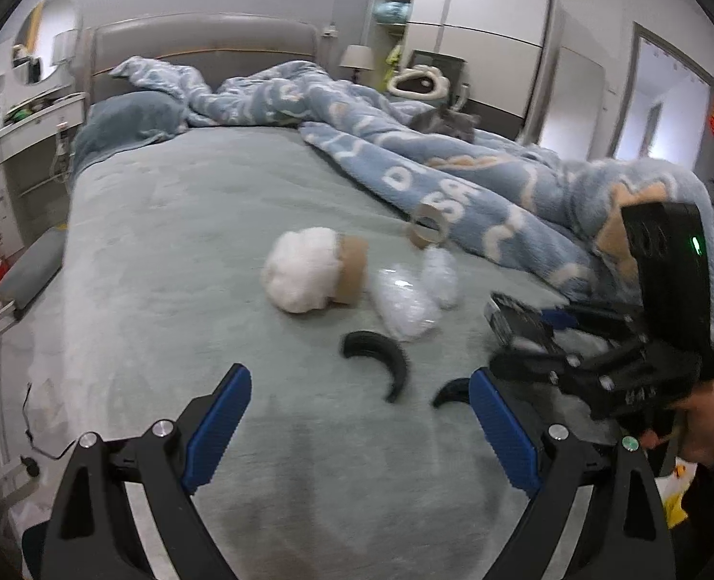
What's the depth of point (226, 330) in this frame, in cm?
Approximately 19.2 centimetres

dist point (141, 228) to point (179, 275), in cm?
Approximately 13.1 centimetres

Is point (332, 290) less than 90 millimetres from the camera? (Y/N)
N

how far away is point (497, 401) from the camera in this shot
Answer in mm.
Approximately 87 millimetres

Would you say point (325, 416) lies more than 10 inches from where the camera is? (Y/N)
N

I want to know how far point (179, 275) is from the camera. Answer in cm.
Approximately 22.8 centimetres

